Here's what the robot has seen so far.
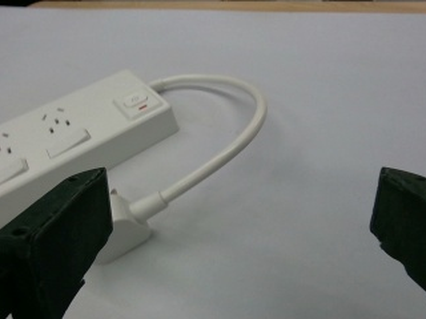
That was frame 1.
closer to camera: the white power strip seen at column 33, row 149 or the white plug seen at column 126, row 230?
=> The white plug.
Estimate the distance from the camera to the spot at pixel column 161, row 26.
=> 0.420 m.
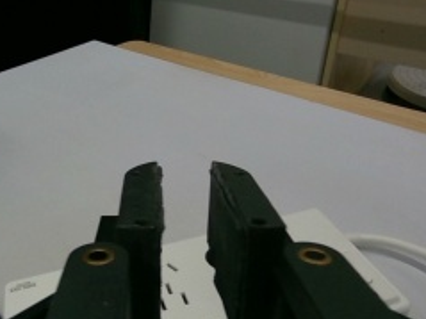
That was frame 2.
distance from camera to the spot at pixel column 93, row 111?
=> 0.450 m.
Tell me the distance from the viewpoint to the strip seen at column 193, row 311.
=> 0.206 m.
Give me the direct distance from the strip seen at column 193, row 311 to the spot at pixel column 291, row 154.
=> 0.216 m.
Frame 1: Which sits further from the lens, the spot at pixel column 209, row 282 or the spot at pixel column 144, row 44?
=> The spot at pixel column 144, row 44.
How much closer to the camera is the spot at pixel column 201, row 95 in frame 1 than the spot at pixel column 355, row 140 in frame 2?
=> 0.141 m.
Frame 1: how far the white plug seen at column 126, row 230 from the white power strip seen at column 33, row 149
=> 0.114 m.
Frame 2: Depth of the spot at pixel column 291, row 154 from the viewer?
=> 0.386 m.
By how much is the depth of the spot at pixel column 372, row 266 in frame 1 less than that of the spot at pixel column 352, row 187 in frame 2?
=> 0.205 m.
